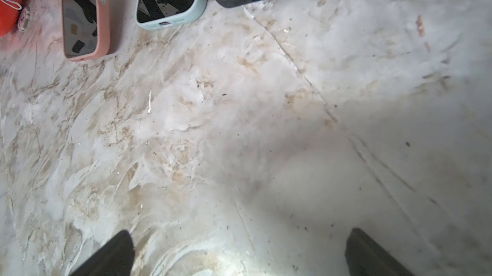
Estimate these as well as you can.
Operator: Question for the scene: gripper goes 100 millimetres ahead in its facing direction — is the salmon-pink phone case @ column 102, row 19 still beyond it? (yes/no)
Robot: Yes.
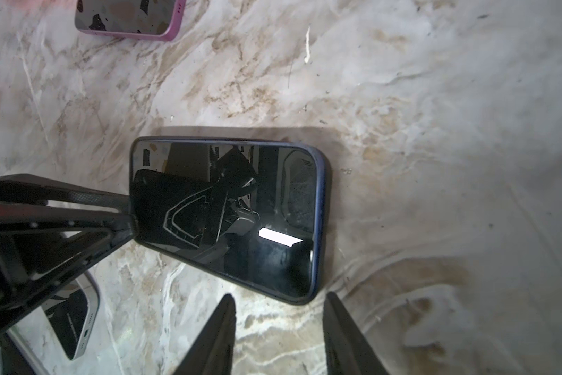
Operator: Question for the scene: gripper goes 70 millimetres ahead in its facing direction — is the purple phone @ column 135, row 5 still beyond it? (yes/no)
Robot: Yes.
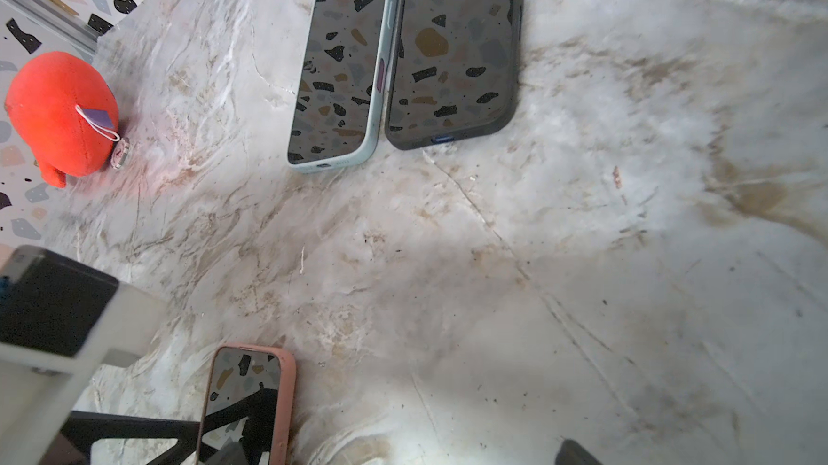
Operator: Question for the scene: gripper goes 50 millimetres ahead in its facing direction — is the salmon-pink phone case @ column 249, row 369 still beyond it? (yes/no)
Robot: Yes.
